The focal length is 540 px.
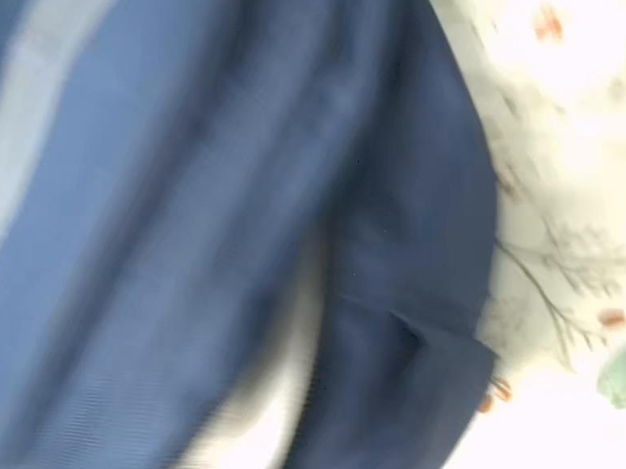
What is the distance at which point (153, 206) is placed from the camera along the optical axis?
0.492ft

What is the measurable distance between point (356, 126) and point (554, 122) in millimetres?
86

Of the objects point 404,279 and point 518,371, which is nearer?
point 404,279

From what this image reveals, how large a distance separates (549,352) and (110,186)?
0.14 meters

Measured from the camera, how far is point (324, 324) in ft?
0.51

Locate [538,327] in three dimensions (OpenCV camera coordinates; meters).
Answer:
(0.080, 0.031, 0.181)

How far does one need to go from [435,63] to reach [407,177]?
0.04 m

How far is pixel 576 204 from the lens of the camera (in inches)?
7.22

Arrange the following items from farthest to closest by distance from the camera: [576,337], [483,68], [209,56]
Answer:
1. [483,68]
2. [576,337]
3. [209,56]

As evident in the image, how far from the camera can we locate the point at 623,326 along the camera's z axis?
16.9cm

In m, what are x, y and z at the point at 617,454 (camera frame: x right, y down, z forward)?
(0.101, 0.069, 0.162)

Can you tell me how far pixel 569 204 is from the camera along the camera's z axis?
7.26 inches

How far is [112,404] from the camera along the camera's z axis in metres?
0.15

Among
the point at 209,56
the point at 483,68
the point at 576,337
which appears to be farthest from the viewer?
the point at 483,68

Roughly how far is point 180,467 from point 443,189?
10.8 centimetres

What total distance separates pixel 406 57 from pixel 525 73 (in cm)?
5.7

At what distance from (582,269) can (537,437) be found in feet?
0.19

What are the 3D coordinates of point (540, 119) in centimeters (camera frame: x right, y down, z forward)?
(8.4, -3.9, 19.5)

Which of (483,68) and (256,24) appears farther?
(483,68)

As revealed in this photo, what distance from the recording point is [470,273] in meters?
0.17

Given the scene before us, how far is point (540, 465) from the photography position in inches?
6.75

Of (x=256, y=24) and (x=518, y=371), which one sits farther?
(x=518, y=371)

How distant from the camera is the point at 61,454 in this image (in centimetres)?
16.1
